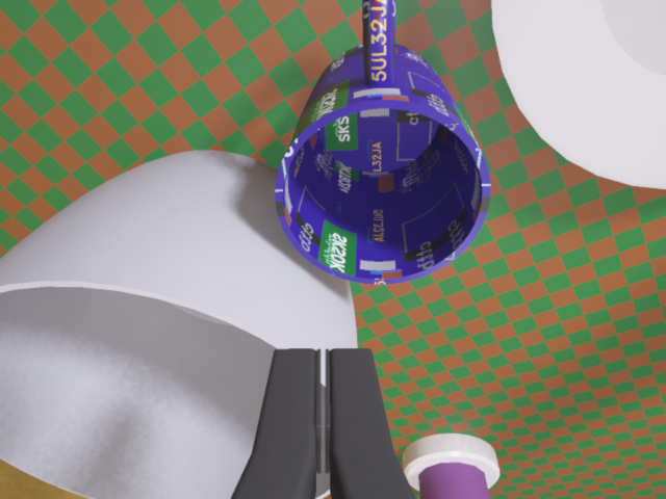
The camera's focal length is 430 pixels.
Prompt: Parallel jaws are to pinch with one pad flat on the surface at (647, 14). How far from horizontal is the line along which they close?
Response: 90°

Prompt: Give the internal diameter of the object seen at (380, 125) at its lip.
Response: 2.7 in

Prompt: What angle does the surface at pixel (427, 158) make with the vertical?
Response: 3°

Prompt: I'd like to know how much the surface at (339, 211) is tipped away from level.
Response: 88°

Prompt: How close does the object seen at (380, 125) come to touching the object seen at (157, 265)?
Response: 0.3 in

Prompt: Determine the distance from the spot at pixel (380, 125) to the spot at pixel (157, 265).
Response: 5.3 in

